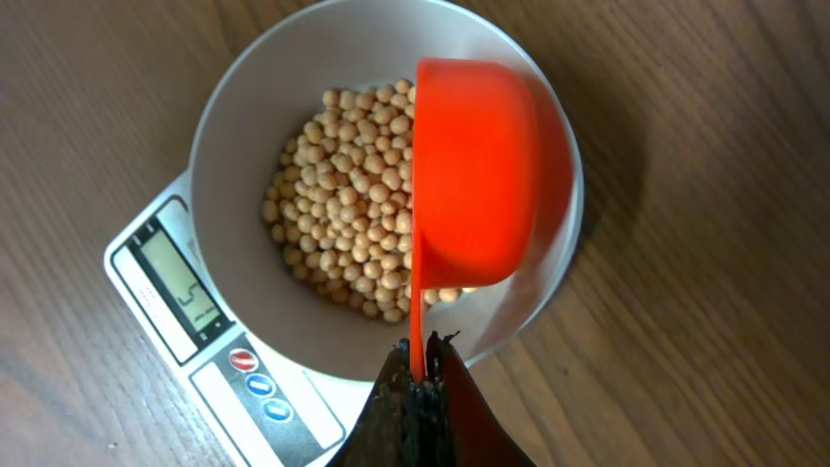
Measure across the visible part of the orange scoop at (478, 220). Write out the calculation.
Physical size ≈ 3.0 cm
Opposite edges: (414, 219), (533, 221)
Size in the image = √((533 − 414)² + (221 − 219)²) = 119 px
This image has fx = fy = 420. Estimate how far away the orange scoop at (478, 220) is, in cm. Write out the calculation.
Distance = focal length × physical size / size in the image = 420 × 3.0 / 119 = 10.6 cm
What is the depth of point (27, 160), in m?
0.232
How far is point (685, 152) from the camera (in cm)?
19.4
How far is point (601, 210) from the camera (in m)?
0.198
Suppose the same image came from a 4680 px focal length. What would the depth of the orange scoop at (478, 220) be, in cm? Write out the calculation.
Distance = focal length × physical size / size in the image = 4680 × 3.0 / 119 = 118.0 cm
